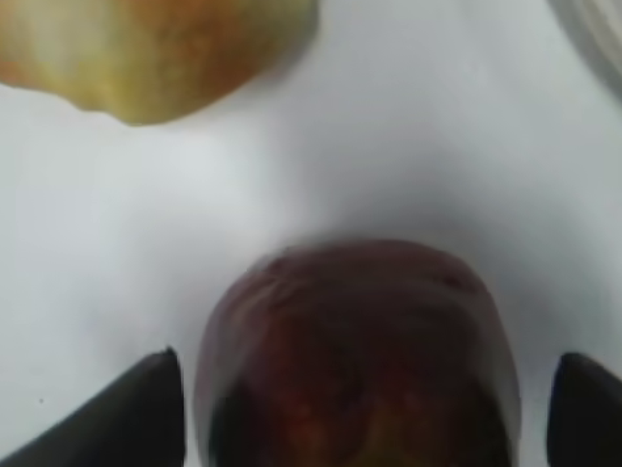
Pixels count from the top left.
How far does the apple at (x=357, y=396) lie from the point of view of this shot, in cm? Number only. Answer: 9.2
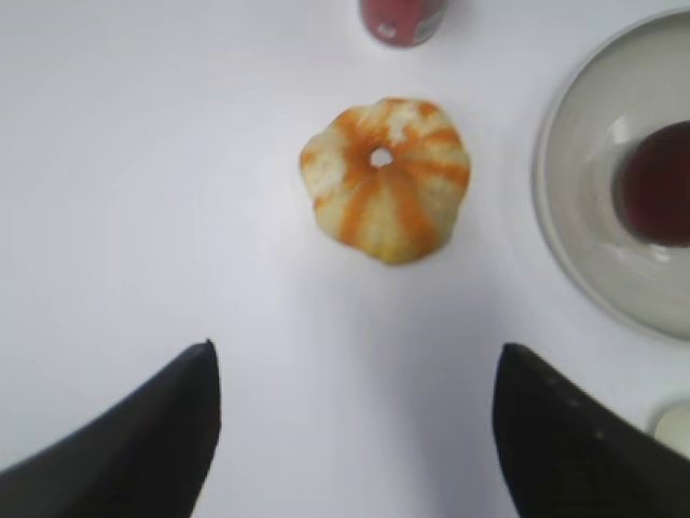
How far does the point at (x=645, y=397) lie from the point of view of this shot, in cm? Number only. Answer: 33.5
